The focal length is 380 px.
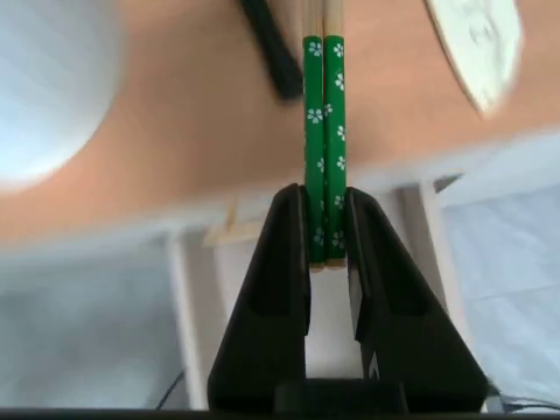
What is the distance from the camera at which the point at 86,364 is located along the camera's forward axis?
3.428ft

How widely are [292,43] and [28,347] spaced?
1.207m

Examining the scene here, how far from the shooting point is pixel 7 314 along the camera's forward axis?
3.556 feet

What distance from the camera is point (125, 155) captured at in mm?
227

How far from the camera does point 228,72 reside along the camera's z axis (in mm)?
224

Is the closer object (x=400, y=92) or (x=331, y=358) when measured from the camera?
(x=400, y=92)

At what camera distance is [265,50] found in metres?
0.212

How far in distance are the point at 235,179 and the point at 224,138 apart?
0.081 feet

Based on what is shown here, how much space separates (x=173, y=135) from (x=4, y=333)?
118.2cm

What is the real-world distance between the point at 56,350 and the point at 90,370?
0.113m

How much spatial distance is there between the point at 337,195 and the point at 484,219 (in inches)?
35.09

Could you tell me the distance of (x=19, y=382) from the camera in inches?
42.80

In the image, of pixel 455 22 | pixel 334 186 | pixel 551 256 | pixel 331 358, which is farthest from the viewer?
pixel 551 256

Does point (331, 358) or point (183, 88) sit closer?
point (183, 88)

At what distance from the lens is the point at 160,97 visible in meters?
0.229

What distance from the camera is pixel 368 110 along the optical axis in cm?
20.6

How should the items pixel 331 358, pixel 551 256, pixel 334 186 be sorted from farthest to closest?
pixel 551 256 → pixel 331 358 → pixel 334 186

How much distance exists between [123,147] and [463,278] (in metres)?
0.895

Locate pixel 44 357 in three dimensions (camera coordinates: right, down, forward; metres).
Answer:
(-0.645, 0.406, 1.070)

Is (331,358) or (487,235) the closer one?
(331,358)

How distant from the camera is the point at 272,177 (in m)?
0.211

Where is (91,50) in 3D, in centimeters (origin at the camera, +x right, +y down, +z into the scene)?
(-10.4, -8.8, 21.4)

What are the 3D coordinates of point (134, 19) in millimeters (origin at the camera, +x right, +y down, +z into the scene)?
(-91, -119, 241)
